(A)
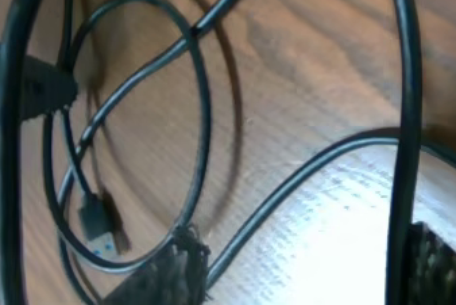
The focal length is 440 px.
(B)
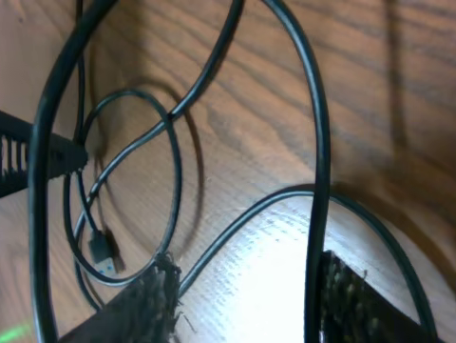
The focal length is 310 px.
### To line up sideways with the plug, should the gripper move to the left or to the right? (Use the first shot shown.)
left

